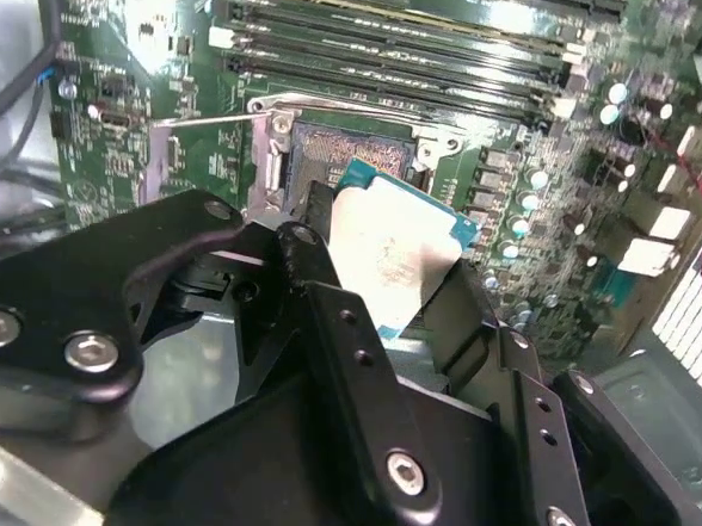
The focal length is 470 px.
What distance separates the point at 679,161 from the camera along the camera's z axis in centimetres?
21.7

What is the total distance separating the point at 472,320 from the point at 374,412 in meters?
0.068

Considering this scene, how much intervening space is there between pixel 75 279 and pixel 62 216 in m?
0.231

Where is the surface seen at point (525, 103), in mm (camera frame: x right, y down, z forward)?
(81, -74, 217)

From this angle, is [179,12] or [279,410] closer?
[279,410]

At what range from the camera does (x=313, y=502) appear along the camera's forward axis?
0.196 feet

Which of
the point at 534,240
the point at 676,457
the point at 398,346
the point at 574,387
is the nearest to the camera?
the point at 574,387

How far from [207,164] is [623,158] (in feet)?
0.679

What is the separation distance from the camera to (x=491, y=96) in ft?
0.715

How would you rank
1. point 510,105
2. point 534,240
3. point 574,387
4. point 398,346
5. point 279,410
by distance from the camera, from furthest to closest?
point 398,346 > point 534,240 > point 510,105 > point 574,387 > point 279,410

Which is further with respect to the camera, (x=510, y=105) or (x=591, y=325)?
(x=591, y=325)

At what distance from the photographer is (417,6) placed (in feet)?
0.661

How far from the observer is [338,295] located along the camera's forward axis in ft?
0.302

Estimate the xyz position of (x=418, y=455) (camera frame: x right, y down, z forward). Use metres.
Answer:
(0.009, 0.027, 0.065)

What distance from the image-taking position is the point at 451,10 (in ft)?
0.661

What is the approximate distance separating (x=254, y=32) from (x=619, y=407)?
0.778 ft

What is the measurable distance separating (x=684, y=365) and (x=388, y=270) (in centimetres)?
16.2

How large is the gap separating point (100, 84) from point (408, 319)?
0.592ft

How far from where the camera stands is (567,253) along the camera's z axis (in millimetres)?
260

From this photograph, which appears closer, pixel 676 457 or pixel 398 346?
pixel 676 457

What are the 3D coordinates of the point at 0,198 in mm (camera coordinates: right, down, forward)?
(-197, -36, 265)

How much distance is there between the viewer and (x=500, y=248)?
254mm

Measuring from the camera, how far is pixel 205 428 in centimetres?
6.4
